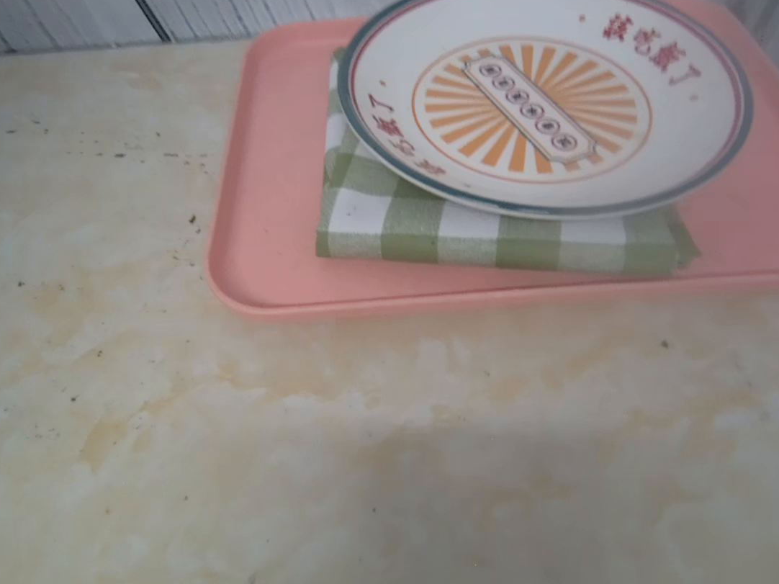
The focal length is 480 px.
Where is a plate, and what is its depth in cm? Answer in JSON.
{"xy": [536, 99], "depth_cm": 24.2}
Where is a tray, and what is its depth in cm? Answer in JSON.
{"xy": [266, 189], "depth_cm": 25.1}
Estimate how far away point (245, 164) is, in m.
0.26
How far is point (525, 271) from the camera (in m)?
0.21
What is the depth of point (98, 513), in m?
0.17
